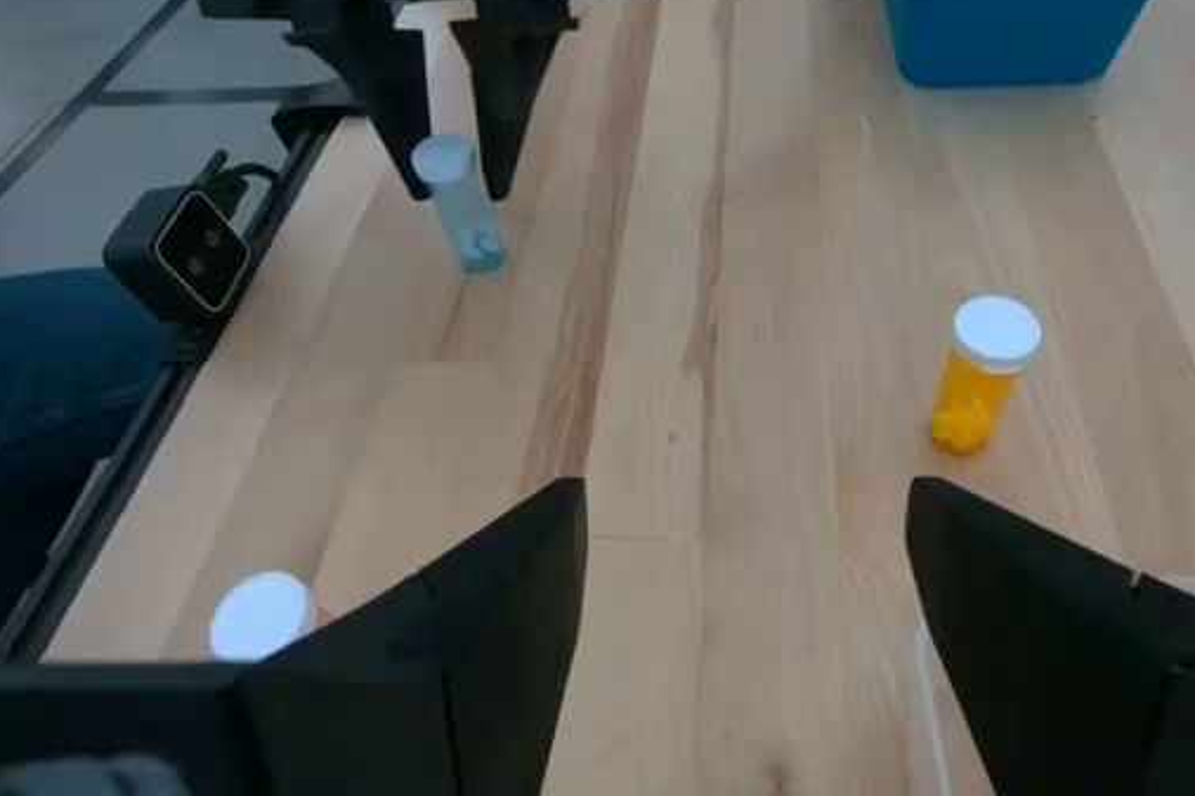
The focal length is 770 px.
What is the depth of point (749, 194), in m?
0.38
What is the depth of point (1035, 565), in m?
0.07
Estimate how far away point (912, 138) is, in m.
0.39
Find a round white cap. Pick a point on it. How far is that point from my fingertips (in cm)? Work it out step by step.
Where the fingertips would meet: at (747, 505), depth ≈ 10.9 cm
Round white cap: at (445, 154), depth ≈ 31.7 cm
Forward = object depth - fingertip depth = 31.7 - 10.9 = 20.8 cm
Right of the fingertips ≈ -10.5 cm
Down from the fingertips ≈ -11.0 cm
Distance = √(forward² + right² + down²) = √(20.8² + (-10.5)² + (-11.0)²) = 25.8 cm
